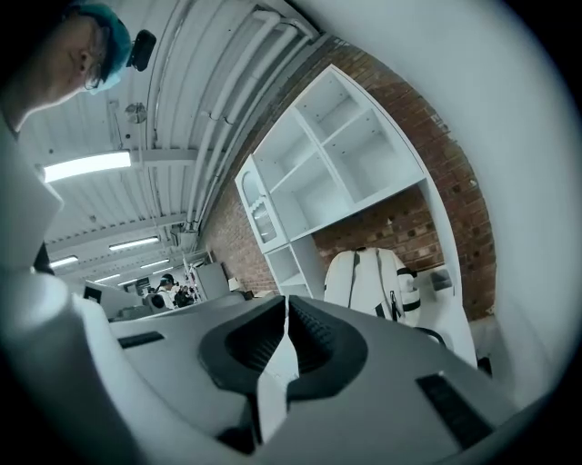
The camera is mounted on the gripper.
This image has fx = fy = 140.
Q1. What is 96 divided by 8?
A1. 96 divided by 8 is 12.

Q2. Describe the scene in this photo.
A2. A wide-angle view from behind a dark gripper shows a large indoor room with a white ceiling, pipes and long lights. White shelving stands against a brick wall, with a pale, bulky object below it. A person wearing glasses and a blue-green head covering leans in at the upper left.

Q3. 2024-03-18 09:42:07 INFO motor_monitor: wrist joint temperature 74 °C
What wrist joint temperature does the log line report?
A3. 74 °C

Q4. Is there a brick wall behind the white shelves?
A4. Yes, there is.

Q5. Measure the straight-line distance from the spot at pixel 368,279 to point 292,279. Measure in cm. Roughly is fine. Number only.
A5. 59

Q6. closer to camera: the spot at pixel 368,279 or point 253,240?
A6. spot at pixel 368,279

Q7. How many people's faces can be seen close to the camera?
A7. One face is visible close to the camera.

